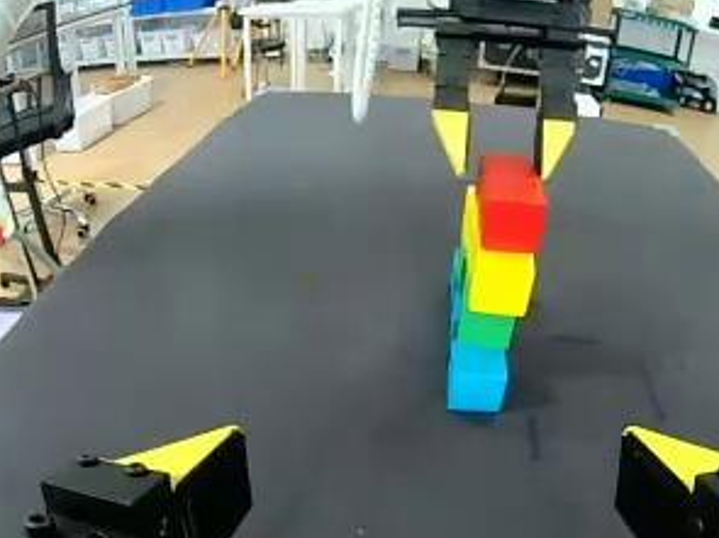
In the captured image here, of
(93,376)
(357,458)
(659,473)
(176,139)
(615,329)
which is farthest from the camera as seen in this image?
(176,139)

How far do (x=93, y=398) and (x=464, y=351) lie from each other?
232 mm

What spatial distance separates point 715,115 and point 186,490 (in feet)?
16.031

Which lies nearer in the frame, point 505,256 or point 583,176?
point 505,256

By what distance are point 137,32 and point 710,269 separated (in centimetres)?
517.3

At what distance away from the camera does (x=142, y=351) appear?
12.89 inches

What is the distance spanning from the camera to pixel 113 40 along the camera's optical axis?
4.269 meters

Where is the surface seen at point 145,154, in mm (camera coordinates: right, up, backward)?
(-1195, 607, -2614)

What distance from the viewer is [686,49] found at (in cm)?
350.1

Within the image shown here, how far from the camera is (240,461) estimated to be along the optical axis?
4.08 inches

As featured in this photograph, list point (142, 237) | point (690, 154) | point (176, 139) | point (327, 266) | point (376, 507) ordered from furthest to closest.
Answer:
point (176, 139)
point (690, 154)
point (142, 237)
point (327, 266)
point (376, 507)

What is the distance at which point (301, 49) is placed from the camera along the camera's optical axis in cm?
282.3

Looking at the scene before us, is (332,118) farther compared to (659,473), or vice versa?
(332,118)

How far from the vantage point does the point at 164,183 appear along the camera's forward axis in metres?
0.536

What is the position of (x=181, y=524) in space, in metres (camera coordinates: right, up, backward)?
(-0.032, -0.043, -0.077)

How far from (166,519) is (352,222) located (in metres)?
0.398

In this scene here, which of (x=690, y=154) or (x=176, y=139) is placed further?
(x=176, y=139)

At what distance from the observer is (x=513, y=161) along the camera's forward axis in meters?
0.284

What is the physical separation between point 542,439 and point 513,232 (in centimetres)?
11.8

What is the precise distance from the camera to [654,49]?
142.99 inches

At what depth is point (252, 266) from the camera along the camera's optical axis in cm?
40.6

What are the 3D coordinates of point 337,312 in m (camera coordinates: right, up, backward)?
(-0.016, -0.031, -0.360)

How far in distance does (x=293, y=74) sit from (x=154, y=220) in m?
2.672
